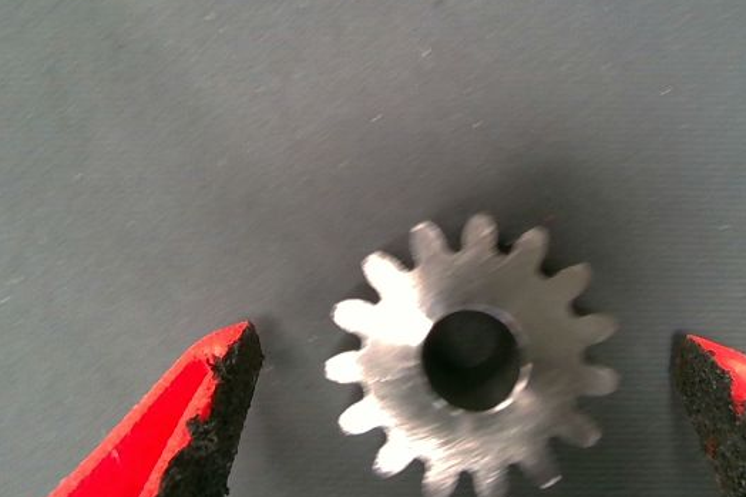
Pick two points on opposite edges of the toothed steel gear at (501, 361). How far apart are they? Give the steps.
Actual span: about 4.6 cm
Edge pixels: (354, 350), (613, 370)
Apparent span = sqrt((613 - 354)^2 + (370 - 350)^2) = 260 px
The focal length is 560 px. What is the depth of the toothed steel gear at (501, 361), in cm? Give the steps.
Depth = focal length * actual span / apparent span = 560 * 4.6 / 260 = 9.9 cm
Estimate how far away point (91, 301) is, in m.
0.105
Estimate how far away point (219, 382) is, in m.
0.078
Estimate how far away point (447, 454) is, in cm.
9.1
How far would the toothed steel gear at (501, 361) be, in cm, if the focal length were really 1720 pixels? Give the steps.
Depth = focal length * actual span / apparent span = 1720 * 4.6 / 260 = 30.4 cm
